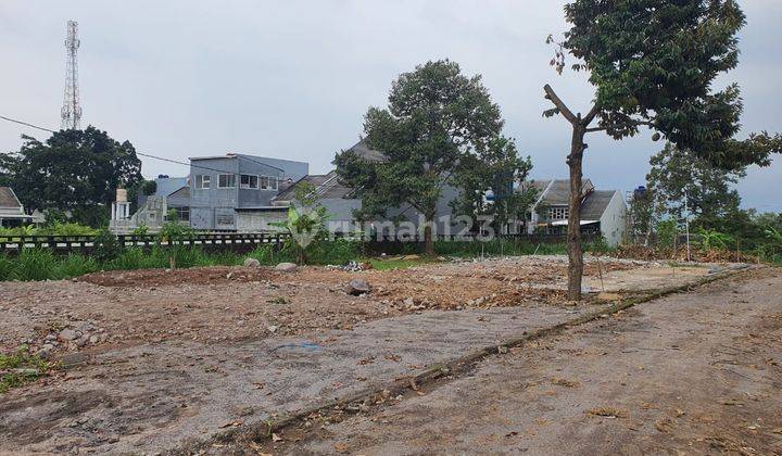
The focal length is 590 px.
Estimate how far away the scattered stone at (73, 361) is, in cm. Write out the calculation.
Endpoints: (58, 364), (89, 356)
Actual size ≈ 31.5 cm
Size in pixels = √((89 − 58)² + (364 − 356)²) = 32 px
Depth = focal length × actual size ÷ size in pixels = 590 × 31.5 ÷ 32 = 580.8 cm
